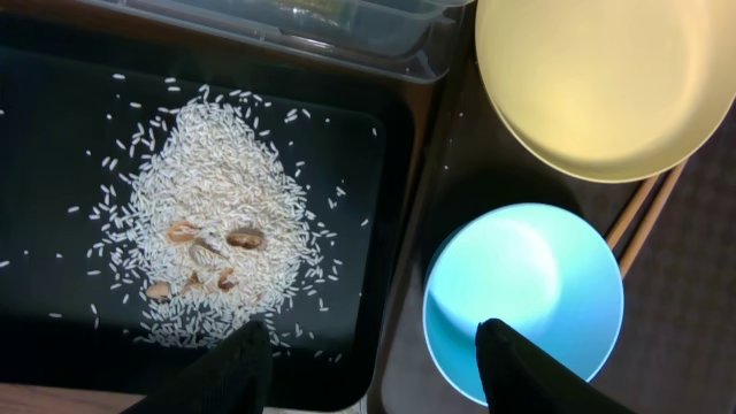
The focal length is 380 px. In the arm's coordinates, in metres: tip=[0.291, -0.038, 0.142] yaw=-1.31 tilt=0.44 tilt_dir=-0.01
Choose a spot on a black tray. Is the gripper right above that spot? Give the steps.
Black tray: pixel (60, 61)
Where the gripper would land: (340, 251)
Gap right in the image ≈ -0.168 m
Gap up in the image ≈ 0.115 m
Image right, in the arm's axes = (cos(yaw), sin(yaw)) = (cos(-1.31), sin(-1.31)) = (0.258, -0.966)
Image up, in the arm's axes = (-sin(yaw), cos(yaw)) = (0.966, 0.258)
Move = gap right × image right + gap up × image up = -0.168 × (0.258, -0.966) + 0.115 × (0.966, 0.258) = (0.068, 0.192) m
Target = tip + move = (0.291, -0.038) + (0.068, 0.192) = (0.359, 0.154) m
Distance to move = √(0.068² + 0.192²) = 0.204 m
Lined up (within 0.02 m)? 0.204 ≥ 0.02, so no
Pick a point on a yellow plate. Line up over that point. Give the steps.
Yellow plate: pixel (610, 70)
Where the gripper would land: (340, 251)
Gap right in the image ≈ 0.183 m
Gap up in the image ≈ 0.124 m
Image right, in the arm's axes = (cos(yaw), sin(yaw)) = (cos(-1.31), sin(-1.31)) = (0.258, -0.966)
Image up, in the arm's axes = (-sin(yaw), cos(yaw)) = (0.966, 0.258)
Move = gap right × image right + gap up × image up = 0.183 × (0.258, -0.966) + 0.124 × (0.966, 0.258) = (0.167, -0.145) m
Target = tip + move = (0.291, -0.038) + (0.167, -0.145) = (0.458, -0.183) m
Distance to move = √(0.167² + (-0.145)²) = 0.221 m
Lined up to begin with (within 0.02 m)? 0.221 ≥ 0.02, so no
